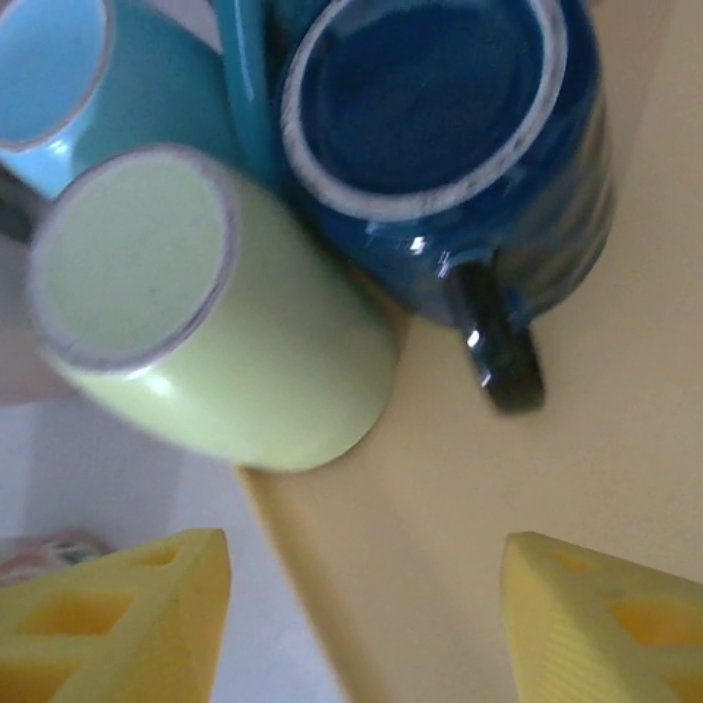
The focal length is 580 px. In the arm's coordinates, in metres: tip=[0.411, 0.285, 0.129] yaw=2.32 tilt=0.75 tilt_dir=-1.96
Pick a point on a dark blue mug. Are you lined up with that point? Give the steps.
Dark blue mug: at (445, 142)
Going straight down, the gripper lands at: (484, 512)
Gap right in the picture ~ 0.010 m (measured in the arm's xy plane; from this camera angle, the point appears left of the landing spot)
Gap up in the picture ~ 0.088 m
Picture right, in the arm's axes = (cos(yaw), sin(yaw)) = (cos(2.32), sin(2.32)) = (-0.681, 0.732)
Picture up, in the arm's axes = (-sin(yaw), cos(yaw)) = (-0.732, -0.681)
Move = gap right * picture right + gap up * picture up = 0.010 * (-0.681, 0.732) + 0.088 * (-0.732, -0.681) = (-0.071, -0.053) m
Target = tip + move = (0.411, 0.285) + (-0.071, -0.053) = (0.340, 0.232) m
Length of the move = sqrt((-0.071)**2 + (-0.053)**2) = 0.089 m
Lined up (within 0.02 m)? 0.089 >= 0.02, so no
